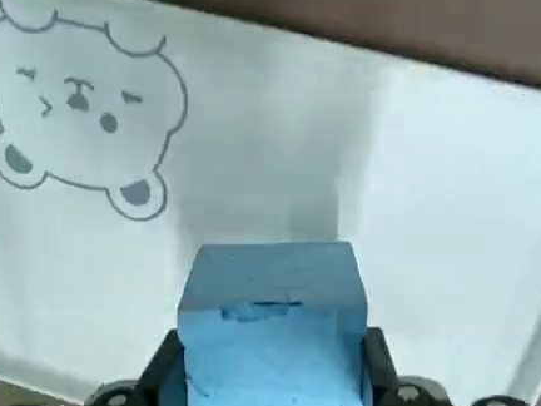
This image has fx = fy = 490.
fingertip-to-blue block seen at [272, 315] distance = 3.1 centimeters
